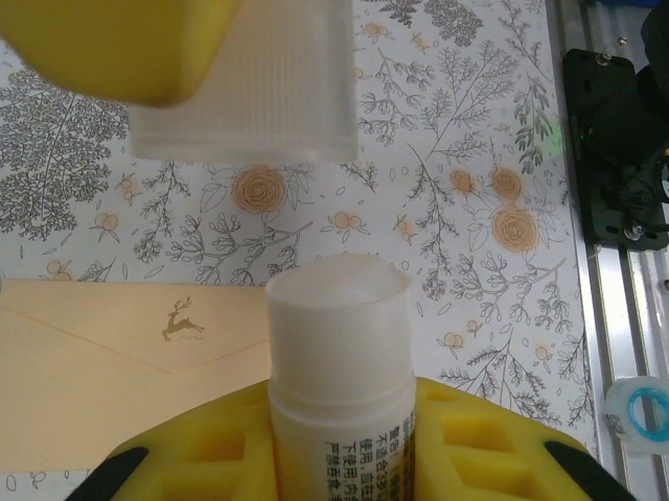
[request] Distance of the surface at (459, 67) from the lens?
[reply] 14.6 in
[request] The surface at (6, 193) — depth?
[reply] 10.8 in
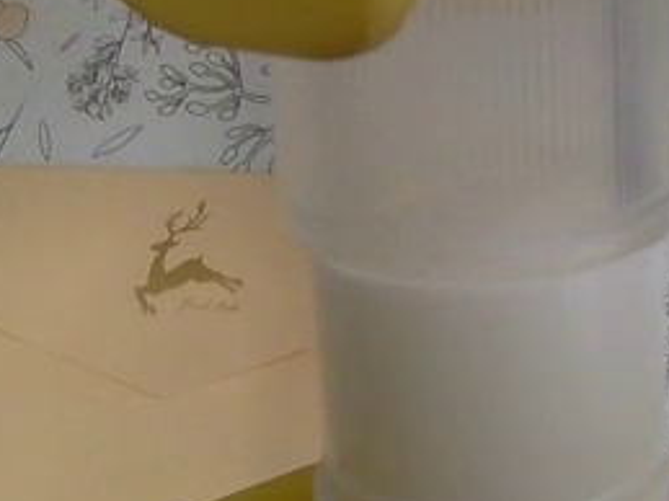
[request] Distance of the surface at (649, 282) from the lens?
[reply] 2.4 in
[request] The surface at (269, 171) — depth?
[reply] 10.5 in
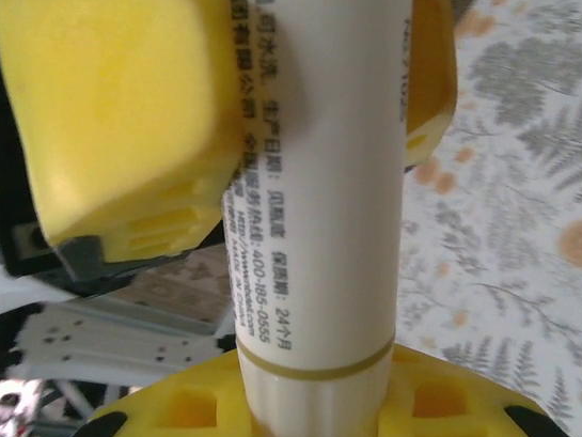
[request] Distance of the surface at (184, 360) from the lens?
[reply] 18.2 in
[request] The surface at (105, 51) — depth?
[reply] 1.6 in
